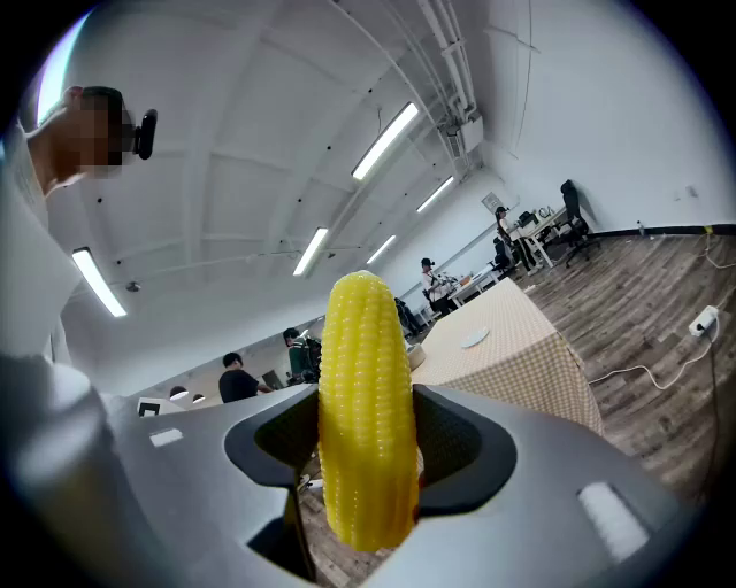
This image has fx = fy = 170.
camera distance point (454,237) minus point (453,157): 6 ft
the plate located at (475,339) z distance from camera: 2 ft
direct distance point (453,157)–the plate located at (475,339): 14 ft
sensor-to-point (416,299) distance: 20 ft
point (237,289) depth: 11 ft
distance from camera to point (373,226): 16 ft
